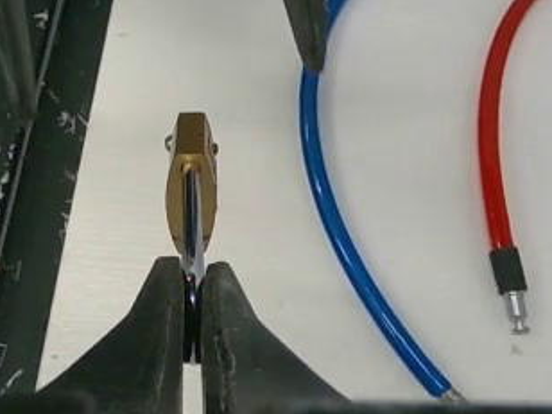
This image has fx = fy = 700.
Prompt: From the camera's point of view, which is nearer: the spot at (x=181, y=65) or the spot at (x=325, y=337)?
Response: It looks like the spot at (x=325, y=337) is nearer.

Prompt: How far is the spot at (x=332, y=38) located from the spot at (x=484, y=128)?
Response: They're about 11.9 cm apart.

Prompt: The spot at (x=432, y=379) — depth?
Response: 39.0 cm.

Prompt: Judging from the image, how far is the spot at (x=325, y=337) from the spot at (x=226, y=198)?
Response: Close to 10.4 cm.

Prompt: Give me the depth of the spot at (x=332, y=38).
Response: Roughly 49.3 cm from the viewpoint.

Prompt: Please report the distance between the lens and the spot at (x=484, y=128).
Response: The spot at (x=484, y=128) sits about 45.8 cm away.

